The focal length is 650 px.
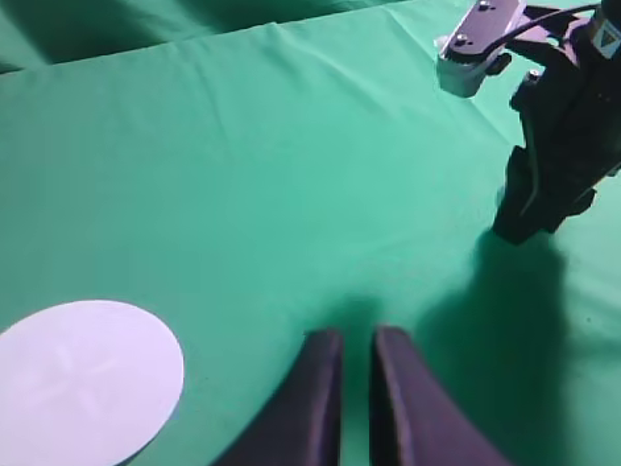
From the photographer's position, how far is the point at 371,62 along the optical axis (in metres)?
0.641

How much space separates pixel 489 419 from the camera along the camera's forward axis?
35.7cm

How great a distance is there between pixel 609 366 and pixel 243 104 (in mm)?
380

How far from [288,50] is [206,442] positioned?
16.97 inches

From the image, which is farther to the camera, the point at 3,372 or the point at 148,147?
the point at 148,147

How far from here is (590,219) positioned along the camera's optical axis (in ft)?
1.514

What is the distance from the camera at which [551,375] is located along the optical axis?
37.3 cm

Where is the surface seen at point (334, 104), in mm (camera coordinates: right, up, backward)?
(22, 117, -590)

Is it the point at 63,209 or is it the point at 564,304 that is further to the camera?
the point at 63,209

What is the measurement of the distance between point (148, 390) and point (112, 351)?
0.120 feet

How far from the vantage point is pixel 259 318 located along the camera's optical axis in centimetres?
41.7

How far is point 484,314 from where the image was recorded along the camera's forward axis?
40.7 cm

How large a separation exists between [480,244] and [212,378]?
0.202 m

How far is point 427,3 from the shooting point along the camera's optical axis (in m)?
0.728

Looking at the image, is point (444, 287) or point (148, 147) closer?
point (444, 287)

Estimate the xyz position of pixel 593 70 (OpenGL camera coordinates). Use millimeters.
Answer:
(139, 79, -309)

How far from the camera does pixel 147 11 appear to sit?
685 mm

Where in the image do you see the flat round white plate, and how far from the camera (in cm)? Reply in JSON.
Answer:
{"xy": [73, 388], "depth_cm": 38.1}
